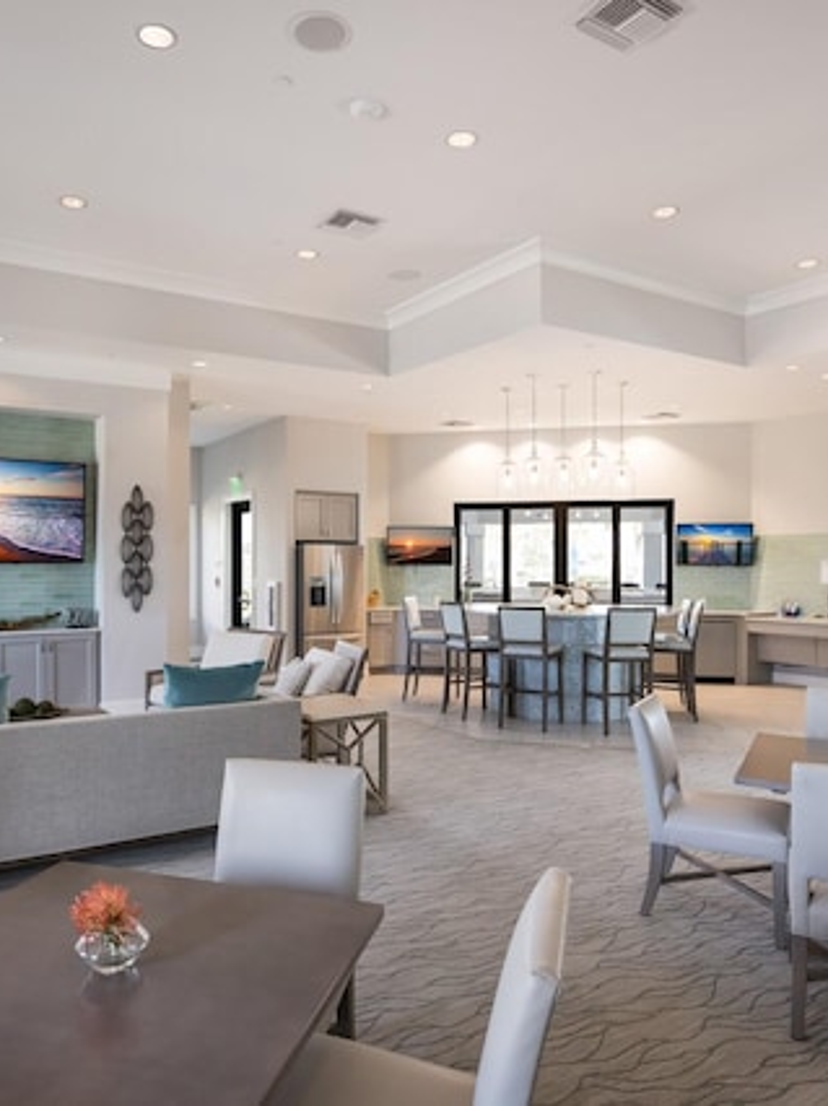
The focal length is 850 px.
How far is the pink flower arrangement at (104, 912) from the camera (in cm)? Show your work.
Edge pixels: (69, 910), (137, 910)
Actual size ≈ 13.6 cm
Apparent size = 137 − 69 = 68 px
Distance from the camera = focal length × actual size ÷ apparent size = 850 × 13.6 ÷ 68 = 170.0 cm
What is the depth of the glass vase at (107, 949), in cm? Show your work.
Edge pixels: (75, 950), (150, 935)
Actual size ≈ 15.4 cm
Apparent size = √((150 − 75)² + (950 − 935)²) = 76 px
Distance from the camera = focal length × actual size ÷ apparent size = 850 × 15.4 ÷ 76 = 172.2 cm
